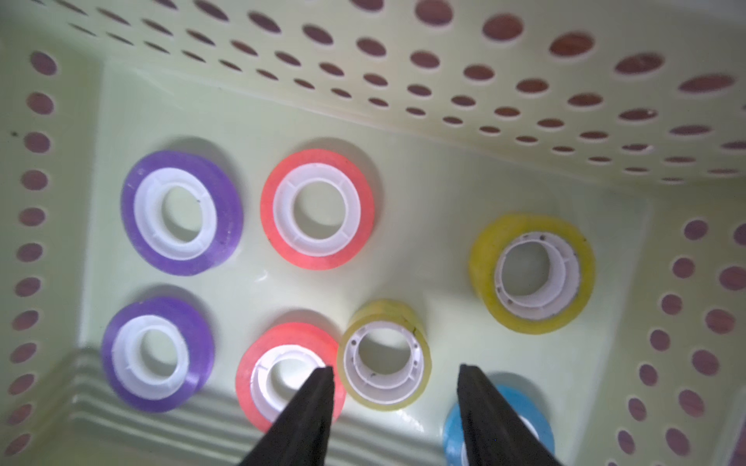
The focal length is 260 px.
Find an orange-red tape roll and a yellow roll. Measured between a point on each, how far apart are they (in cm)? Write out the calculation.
Orange-red tape roll: pixel (293, 340), depth ≈ 13.3 cm
Yellow roll: pixel (514, 227), depth ≈ 11.7 cm
Gap across the image ≈ 11.7 cm
Depth gap = 13.3 − 11.7 = 1.6 cm
Straight-line distance = √(gap across the image² + depth gap²) = √(11.7² + 1.6²) = 11.8 cm
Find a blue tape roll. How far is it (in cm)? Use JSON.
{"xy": [454, 435], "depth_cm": 13.5}
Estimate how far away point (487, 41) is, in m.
0.06
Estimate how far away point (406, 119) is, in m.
0.11
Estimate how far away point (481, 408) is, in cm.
7.3
